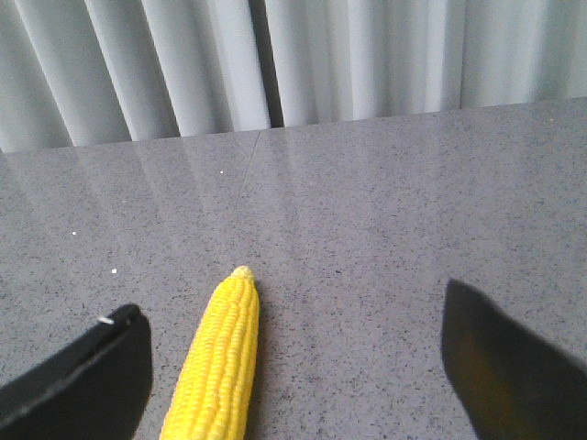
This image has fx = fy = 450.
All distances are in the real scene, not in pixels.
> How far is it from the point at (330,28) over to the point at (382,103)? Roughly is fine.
roughly 6 in
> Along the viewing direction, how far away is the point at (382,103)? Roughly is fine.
roughly 28 in
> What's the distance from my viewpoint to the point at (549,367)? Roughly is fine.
roughly 3 in
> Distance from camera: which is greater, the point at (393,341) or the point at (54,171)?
the point at (54,171)
